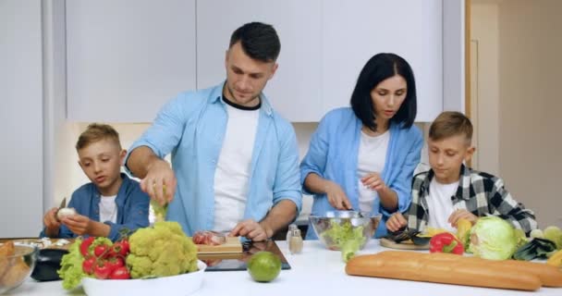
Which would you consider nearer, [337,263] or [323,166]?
[337,263]

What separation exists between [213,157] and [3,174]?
1.44 meters

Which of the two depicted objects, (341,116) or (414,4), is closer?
(341,116)

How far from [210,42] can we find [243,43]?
4.84ft

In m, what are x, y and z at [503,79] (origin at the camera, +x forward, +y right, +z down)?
(6.80, 2.28, -0.71)

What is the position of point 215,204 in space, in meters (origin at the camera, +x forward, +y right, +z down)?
(2.47, -0.24, 0.21)

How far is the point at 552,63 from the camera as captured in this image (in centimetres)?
587

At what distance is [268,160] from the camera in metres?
2.51

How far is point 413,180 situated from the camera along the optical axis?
264 cm

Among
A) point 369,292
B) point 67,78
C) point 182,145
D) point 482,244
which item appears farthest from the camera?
point 67,78

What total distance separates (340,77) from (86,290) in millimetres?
2605

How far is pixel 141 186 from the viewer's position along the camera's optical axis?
6.06ft

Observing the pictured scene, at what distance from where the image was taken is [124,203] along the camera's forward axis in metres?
2.53

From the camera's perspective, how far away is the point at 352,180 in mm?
2639

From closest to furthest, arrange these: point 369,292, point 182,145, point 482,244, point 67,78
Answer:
1. point 369,292
2. point 482,244
3. point 182,145
4. point 67,78

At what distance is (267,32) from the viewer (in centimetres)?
235

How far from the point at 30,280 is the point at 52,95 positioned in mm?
1923

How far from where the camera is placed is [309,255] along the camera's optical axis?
6.59ft

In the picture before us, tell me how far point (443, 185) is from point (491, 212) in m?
0.23

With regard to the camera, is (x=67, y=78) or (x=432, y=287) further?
(x=67, y=78)

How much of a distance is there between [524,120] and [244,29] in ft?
15.6

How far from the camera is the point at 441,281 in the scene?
161 cm

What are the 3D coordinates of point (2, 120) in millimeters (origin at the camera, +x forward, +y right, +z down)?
(3322, -1395, -137)
